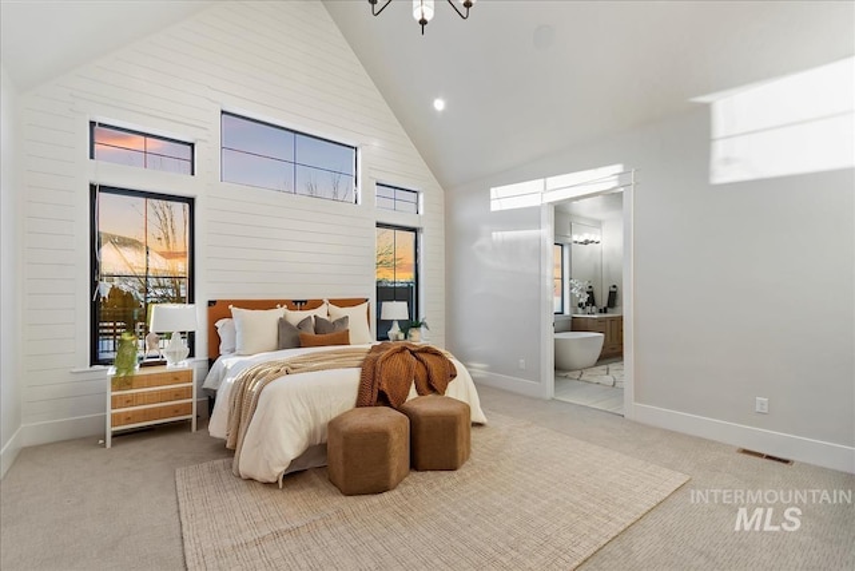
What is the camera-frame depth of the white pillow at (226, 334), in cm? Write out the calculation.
Edge pixels: (224, 318), (229, 354)
Actual span across the view: about 36.5 cm
Span in the image = sqrt((229 - 224)^2 + (354 - 318)^2) = 36 px
Focal length: about 410 px
Depth = focal length * actual span / span in the image = 410 * 36.5 / 36 = 415.7 cm
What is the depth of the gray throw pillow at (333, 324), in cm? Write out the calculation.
Edge pixels: (314, 325), (348, 324)
Actual span across the view: about 35.6 cm
Span in the image = sqrt((348 - 314)^2 + (325 - 324)^2) = 34 px
Depth = focal length * actual span / span in the image = 410 * 35.6 / 34 = 429.3 cm
